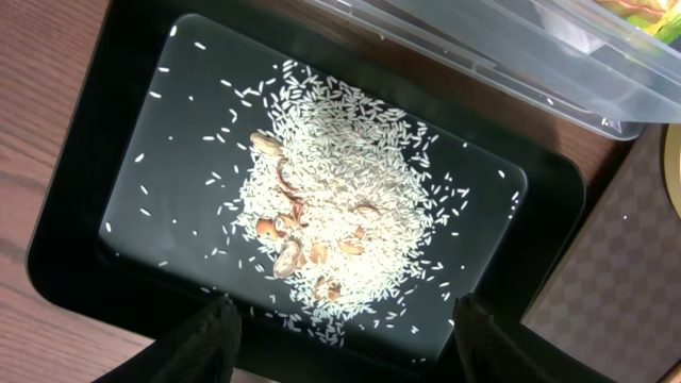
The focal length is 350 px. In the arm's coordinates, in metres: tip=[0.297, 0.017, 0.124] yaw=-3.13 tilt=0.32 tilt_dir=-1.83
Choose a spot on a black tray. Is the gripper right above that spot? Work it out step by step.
Black tray: pixel (139, 192)
Going straight down, the gripper lands at: (323, 215)
Error right in the picture ≈ -0.115 m
Error up in the picture ≈ 0.013 m
Picture right, in the arm's axes = (cos(yaw), sin(yaw)) = (cos(-3.13), sin(-3.13)) = (-1.000, -0.012)
Picture up, in the arm's axes = (-sin(yaw), cos(yaw)) = (0.012, -1.000)
Move = error right × picture right + error up × picture up = -0.115 × (-1.000, -0.012) + 0.013 × (0.012, -1.000) = (0.115, -0.012) m
Goal = tip + move = (0.297, 0.017) + (0.115, -0.012) = (0.412, 0.005) m
Length of the move = √(0.115² + (-0.012)²) = 0.116 m
Lined up (within 0.02 m)? 0.116 ≥ 0.02, so no
